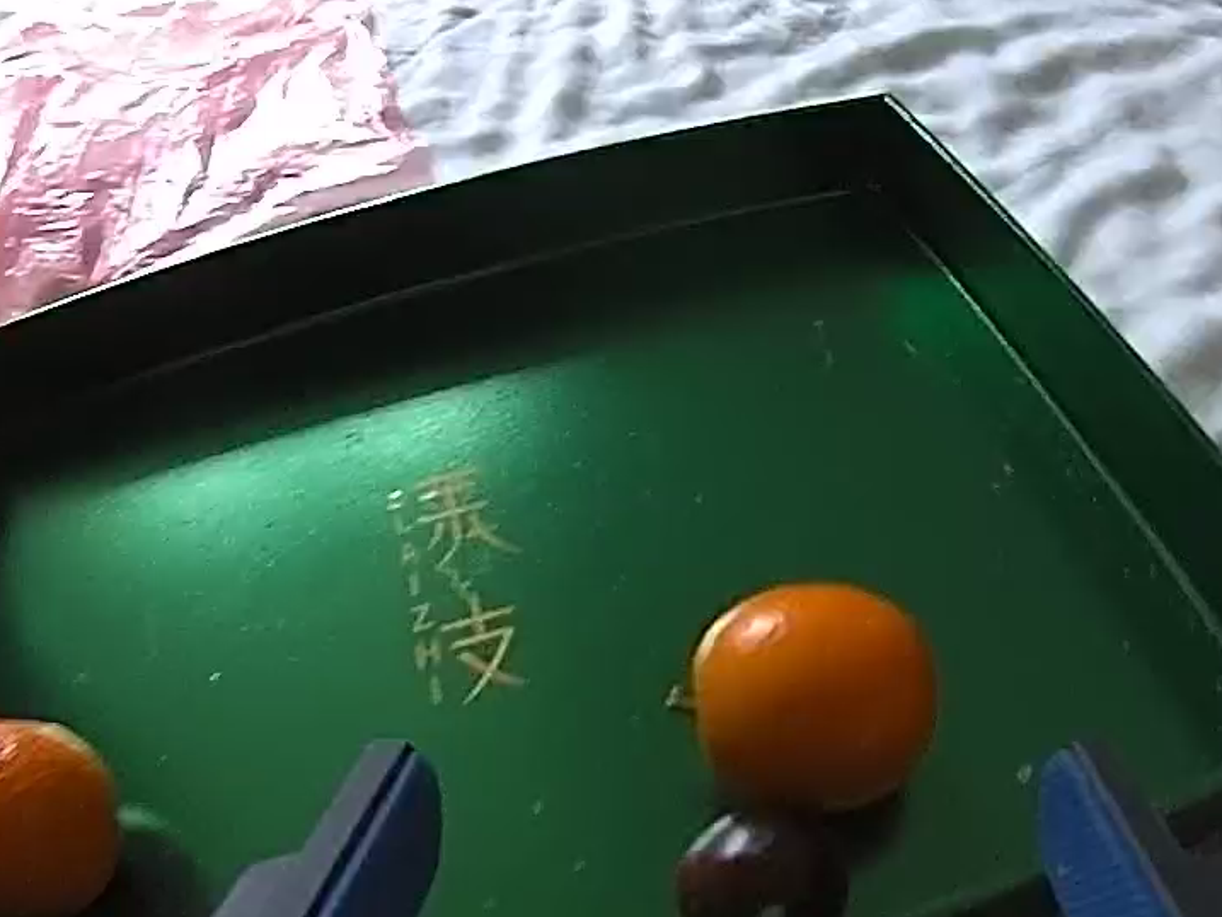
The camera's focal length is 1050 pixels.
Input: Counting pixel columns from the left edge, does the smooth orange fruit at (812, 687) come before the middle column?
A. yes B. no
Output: B.
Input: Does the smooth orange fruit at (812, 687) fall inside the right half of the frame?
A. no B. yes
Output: B.
